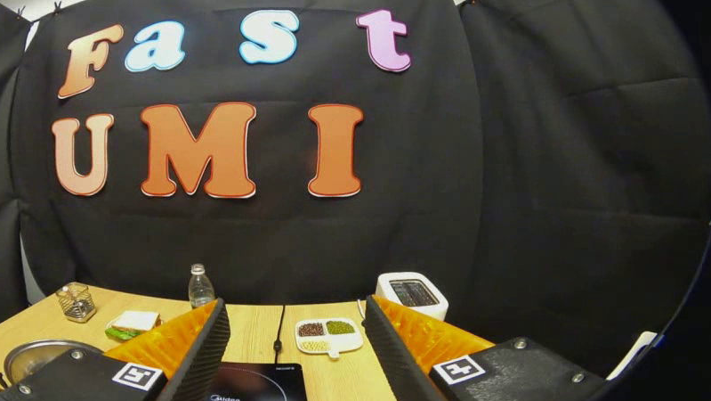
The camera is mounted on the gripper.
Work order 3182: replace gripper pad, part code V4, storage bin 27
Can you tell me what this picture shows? A two-fingered gripper with orange pads reaches over a table of food and kitchen items, with colourful letters on a black curtain behind.
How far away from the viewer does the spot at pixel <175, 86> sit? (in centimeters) Its depth is about 67.2 cm.
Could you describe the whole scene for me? A table stands in front of a black fabric backdrop decorated with large letters spelling "Fast UMI". On it are a clear bottle, a glass container, a metal bowl or pan, a divided white dish of small grains or beans, a white appliance and a black Midea device. Dark gripper jaws with orange pads and square black-and-white markers fill the foreground.
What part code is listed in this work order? V4
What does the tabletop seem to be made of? Light-coloured wood
